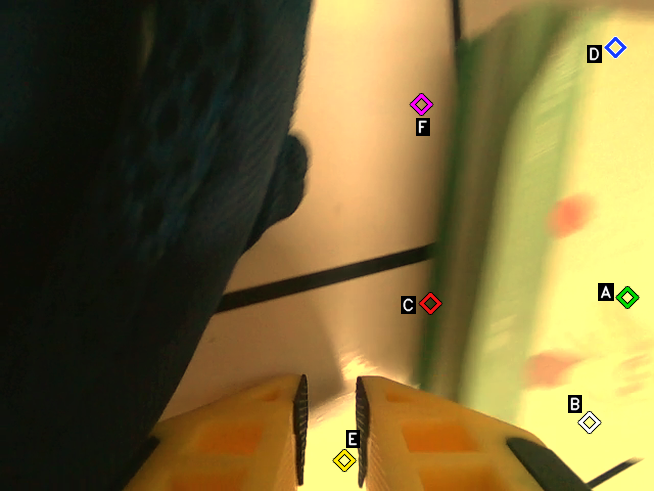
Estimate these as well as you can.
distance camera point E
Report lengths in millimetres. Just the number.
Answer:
104
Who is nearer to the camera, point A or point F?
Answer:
point F
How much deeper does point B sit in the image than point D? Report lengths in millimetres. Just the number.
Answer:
24
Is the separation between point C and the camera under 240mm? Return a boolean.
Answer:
True
